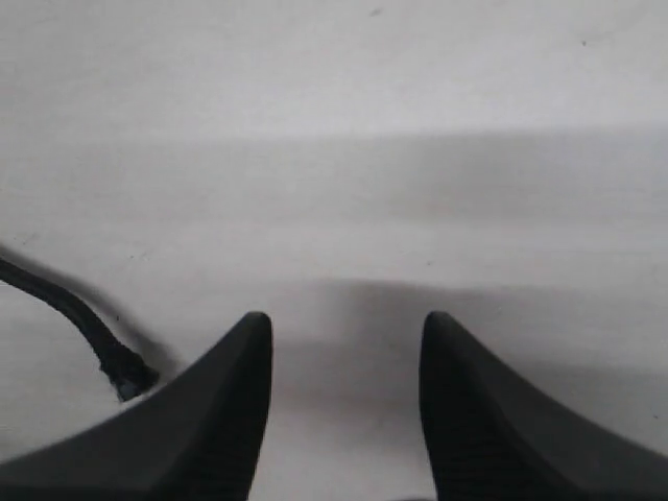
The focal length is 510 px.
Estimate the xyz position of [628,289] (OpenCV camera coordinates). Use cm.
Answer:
(8.7, 1.8, 15.2)

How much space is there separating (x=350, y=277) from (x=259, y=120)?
0.199 feet

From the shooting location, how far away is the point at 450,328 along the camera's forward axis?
0.353 ft

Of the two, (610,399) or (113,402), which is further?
(113,402)

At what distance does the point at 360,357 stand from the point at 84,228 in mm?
113

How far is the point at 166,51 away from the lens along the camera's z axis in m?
0.177

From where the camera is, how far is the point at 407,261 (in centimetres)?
16.6

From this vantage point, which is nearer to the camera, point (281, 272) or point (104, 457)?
point (104, 457)

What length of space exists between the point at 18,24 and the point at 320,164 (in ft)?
0.408

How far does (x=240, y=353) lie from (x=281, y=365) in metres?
0.092

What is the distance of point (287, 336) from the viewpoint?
18.0cm

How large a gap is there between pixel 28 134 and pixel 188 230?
72mm

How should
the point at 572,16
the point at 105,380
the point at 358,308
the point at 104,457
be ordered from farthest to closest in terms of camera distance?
the point at 105,380 → the point at 358,308 → the point at 572,16 → the point at 104,457

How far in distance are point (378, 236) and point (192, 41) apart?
3.56 inches

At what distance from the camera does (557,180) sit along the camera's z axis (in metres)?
0.153

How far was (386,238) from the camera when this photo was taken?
167 mm

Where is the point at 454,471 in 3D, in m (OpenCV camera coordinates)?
(0.022, 0.043, 0.093)

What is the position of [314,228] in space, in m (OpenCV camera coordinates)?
(-0.006, 0.000, 0.172)

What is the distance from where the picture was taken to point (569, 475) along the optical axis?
0.186ft

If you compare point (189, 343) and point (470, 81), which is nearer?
point (470, 81)

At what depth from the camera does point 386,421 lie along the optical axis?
6.90 inches

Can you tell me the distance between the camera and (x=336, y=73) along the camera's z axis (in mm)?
164

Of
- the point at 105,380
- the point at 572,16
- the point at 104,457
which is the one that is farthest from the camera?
the point at 105,380
